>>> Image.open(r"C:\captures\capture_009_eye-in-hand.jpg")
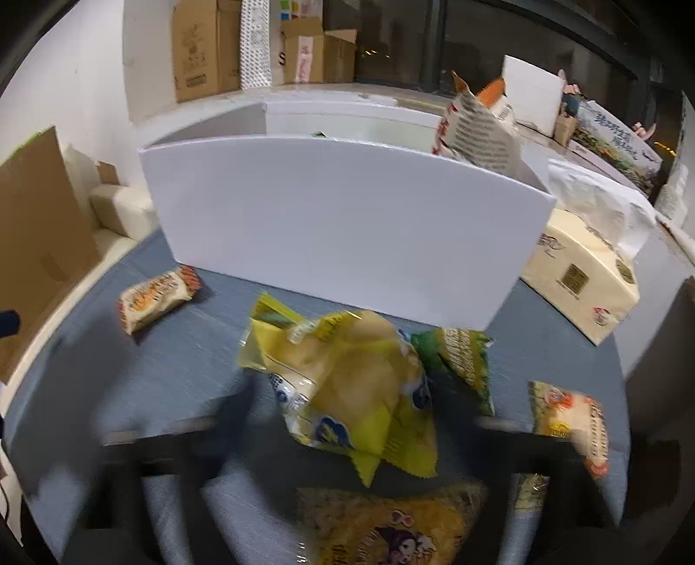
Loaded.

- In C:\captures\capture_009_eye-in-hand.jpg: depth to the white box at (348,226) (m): 0.146
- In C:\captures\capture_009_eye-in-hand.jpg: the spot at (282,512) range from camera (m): 0.104
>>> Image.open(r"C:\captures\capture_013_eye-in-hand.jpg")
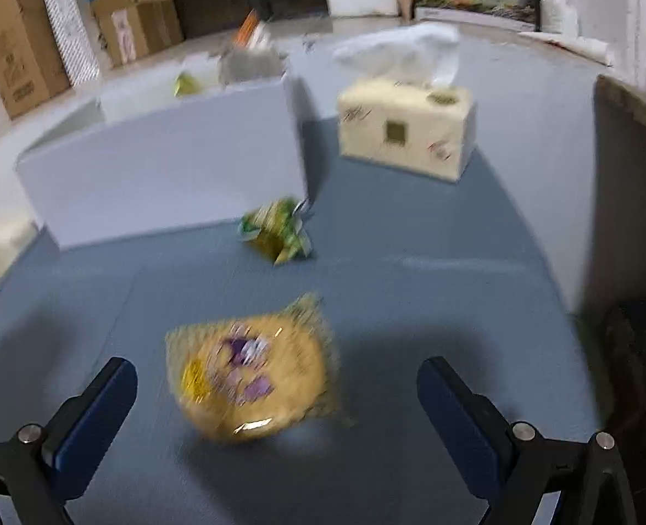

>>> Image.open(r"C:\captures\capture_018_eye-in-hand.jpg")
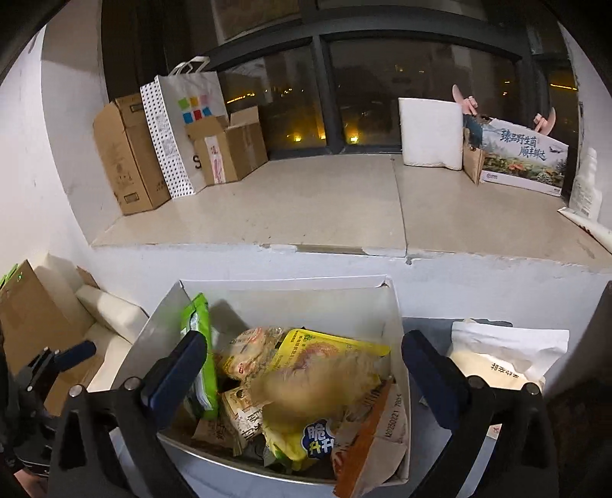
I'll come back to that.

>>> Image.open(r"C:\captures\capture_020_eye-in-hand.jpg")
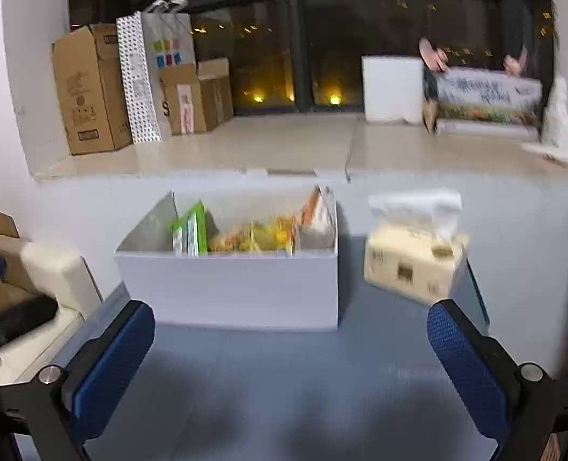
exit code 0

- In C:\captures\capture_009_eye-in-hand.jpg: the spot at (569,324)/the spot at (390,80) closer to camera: spot at (569,324)
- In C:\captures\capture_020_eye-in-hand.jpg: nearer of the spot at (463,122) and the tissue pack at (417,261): tissue pack at (417,261)
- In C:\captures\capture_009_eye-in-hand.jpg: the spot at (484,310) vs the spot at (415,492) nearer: spot at (415,492)
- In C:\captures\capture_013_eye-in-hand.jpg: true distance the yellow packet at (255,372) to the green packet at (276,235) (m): 0.098
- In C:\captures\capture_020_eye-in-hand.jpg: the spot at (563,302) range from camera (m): 0.546
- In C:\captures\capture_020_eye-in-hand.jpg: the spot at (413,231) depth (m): 0.432
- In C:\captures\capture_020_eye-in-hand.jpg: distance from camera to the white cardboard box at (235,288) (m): 0.385
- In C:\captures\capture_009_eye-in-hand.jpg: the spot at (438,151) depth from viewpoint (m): 0.115
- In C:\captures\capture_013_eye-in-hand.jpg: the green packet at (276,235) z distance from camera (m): 0.228
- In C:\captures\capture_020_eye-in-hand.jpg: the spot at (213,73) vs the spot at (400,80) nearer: spot at (400,80)
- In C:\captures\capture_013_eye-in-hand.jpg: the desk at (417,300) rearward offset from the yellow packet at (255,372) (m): 0.051
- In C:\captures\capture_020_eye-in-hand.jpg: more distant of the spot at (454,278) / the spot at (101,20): spot at (101,20)
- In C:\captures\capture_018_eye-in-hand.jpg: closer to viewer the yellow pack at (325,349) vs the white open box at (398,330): white open box
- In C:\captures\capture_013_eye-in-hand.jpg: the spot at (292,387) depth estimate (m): 0.158
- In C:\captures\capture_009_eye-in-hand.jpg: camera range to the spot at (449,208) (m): 0.120
